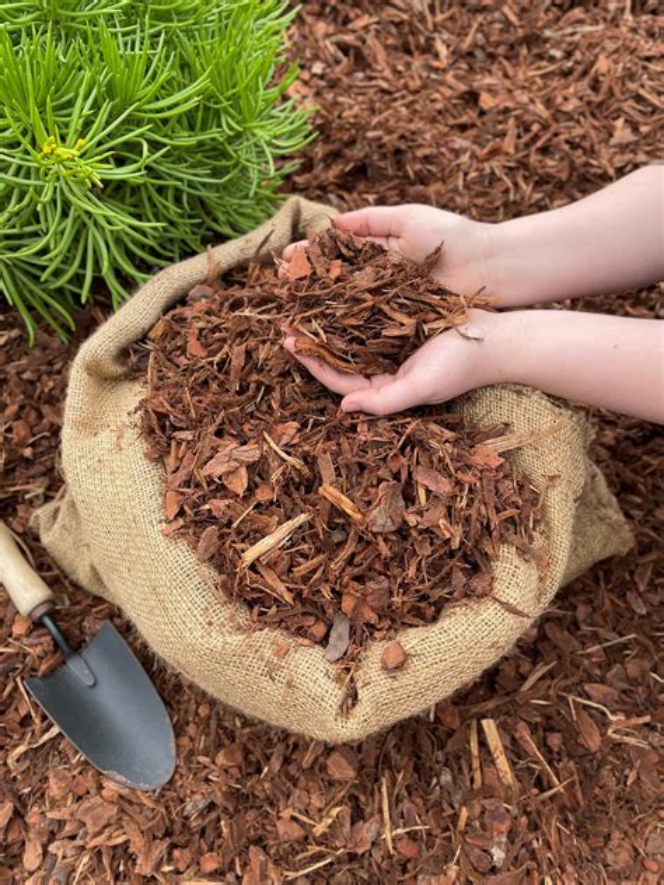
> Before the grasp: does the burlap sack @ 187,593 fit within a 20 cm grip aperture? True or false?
false
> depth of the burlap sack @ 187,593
about 1019 mm
